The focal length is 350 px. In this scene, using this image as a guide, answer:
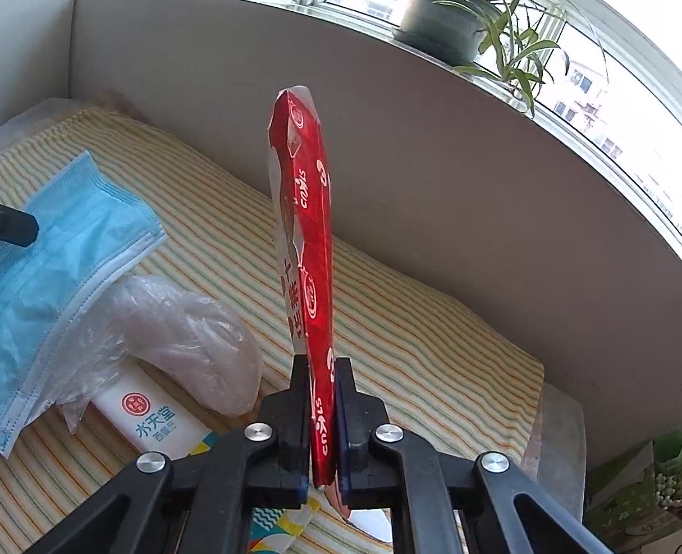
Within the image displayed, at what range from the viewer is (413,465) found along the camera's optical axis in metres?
0.07

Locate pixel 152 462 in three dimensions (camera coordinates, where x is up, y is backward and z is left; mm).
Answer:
(-41, -60, 40)

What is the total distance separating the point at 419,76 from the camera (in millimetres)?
235

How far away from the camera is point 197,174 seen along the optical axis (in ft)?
1.00

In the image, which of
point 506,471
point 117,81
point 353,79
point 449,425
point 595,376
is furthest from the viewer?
point 117,81

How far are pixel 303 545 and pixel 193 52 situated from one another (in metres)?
0.43

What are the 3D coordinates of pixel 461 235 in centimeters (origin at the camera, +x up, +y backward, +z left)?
(3.6, -28.9, -10.6)

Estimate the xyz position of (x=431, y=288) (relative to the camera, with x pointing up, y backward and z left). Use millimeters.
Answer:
(-11, -317, -86)

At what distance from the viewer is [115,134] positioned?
310 millimetres

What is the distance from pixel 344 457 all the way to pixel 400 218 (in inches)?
10.06

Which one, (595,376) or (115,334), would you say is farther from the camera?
(595,376)

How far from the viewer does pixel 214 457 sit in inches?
2.57

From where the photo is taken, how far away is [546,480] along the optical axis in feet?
0.68

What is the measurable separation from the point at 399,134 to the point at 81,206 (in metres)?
0.24

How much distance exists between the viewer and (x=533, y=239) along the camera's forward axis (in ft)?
0.87

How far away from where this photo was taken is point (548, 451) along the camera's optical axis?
229 millimetres

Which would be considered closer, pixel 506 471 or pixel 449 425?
pixel 506 471

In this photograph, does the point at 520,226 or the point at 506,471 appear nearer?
the point at 506,471

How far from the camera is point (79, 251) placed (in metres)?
0.14

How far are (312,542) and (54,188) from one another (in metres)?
0.25

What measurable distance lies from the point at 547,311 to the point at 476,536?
29.2 centimetres

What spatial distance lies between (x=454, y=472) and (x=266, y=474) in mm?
43

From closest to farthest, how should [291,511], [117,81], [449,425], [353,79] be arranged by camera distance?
[291,511] → [449,425] → [353,79] → [117,81]
